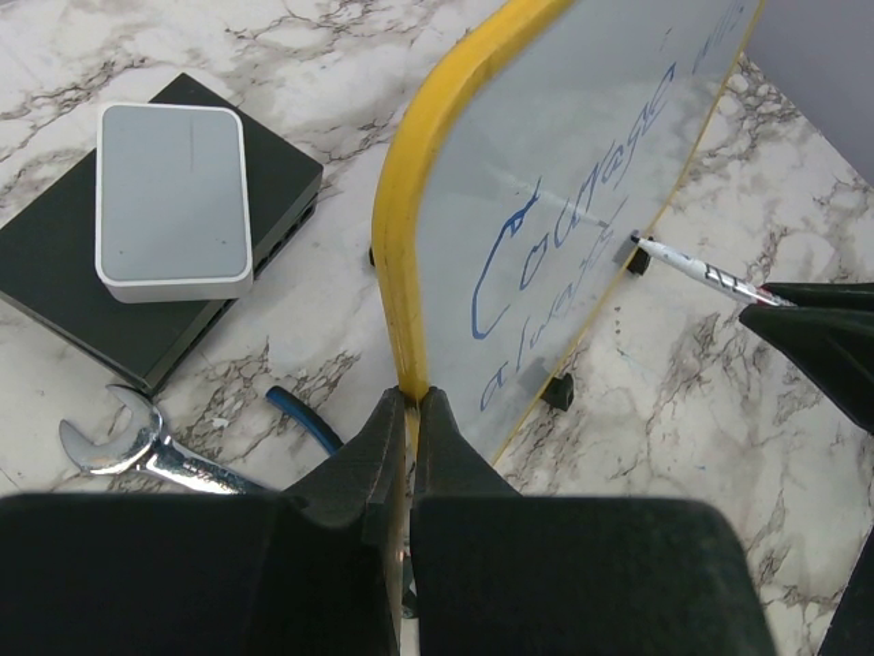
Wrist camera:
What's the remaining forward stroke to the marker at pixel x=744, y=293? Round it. I'd say 11 cm.
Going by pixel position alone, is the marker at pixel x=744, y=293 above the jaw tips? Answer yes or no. Yes.
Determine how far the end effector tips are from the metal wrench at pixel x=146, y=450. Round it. 21 cm.
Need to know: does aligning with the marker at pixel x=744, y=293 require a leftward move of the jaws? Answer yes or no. no
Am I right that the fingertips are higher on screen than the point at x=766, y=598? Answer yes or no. Yes.
